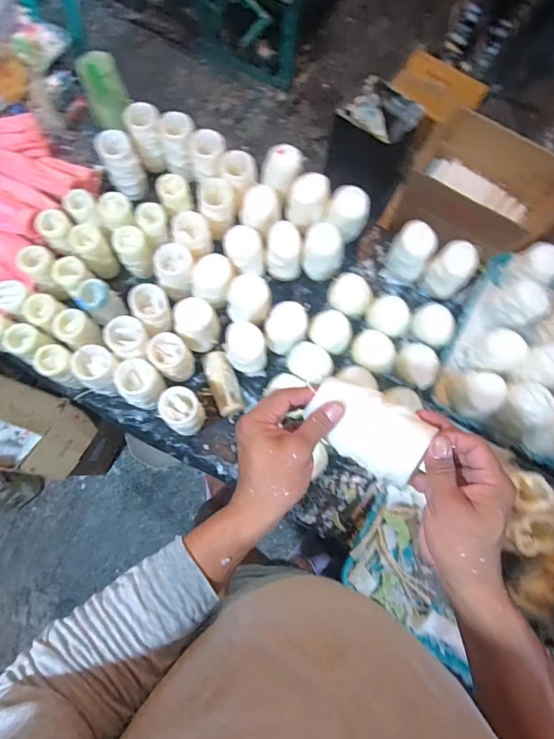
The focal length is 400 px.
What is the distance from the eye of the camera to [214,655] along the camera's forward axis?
0.31 metres

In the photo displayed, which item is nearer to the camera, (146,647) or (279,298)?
(146,647)

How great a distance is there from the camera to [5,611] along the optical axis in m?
1.21

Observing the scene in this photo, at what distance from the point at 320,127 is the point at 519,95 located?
0.87 m

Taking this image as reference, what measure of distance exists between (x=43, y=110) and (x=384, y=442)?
887mm

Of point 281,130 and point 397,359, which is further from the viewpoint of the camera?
point 281,130

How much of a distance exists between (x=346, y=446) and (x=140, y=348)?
1.341ft

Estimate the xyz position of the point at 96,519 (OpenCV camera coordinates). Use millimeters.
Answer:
(-588, 489, 1295)

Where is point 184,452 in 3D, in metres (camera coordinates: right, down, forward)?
(-0.161, 0.145, 0.695)

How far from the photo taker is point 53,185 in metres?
0.74

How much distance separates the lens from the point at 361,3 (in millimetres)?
1669

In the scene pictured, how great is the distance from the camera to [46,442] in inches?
36.06

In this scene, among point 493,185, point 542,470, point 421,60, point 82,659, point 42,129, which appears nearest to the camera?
point 82,659

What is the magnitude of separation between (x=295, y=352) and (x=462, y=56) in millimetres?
1740

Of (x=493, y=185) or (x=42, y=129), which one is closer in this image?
(x=42, y=129)

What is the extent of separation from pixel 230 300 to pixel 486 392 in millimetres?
450

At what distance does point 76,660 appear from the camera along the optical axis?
30.1 centimetres

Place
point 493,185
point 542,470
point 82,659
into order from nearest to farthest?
point 82,659 < point 542,470 < point 493,185

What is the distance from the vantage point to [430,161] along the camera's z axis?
126.0 cm

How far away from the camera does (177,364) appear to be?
2.092 ft

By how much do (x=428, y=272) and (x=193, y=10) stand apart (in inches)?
74.07

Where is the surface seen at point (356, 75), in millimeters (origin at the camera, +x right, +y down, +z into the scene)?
(336, -1242, 1681)

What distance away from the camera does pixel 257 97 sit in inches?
68.88
